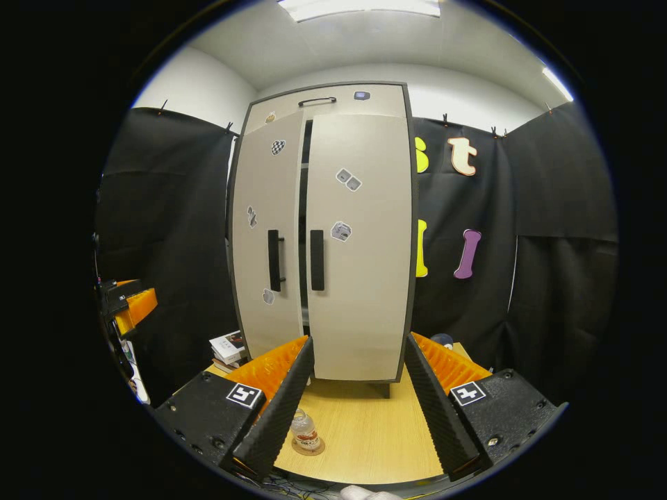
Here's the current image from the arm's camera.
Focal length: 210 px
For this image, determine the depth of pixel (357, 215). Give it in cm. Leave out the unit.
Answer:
46.3
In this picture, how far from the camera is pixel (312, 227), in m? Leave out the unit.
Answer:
0.468
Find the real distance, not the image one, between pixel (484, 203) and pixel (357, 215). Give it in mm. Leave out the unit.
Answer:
919
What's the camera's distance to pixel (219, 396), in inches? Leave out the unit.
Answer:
2.2
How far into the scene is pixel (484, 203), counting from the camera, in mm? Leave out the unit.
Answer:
907
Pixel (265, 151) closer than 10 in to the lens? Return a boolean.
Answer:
False
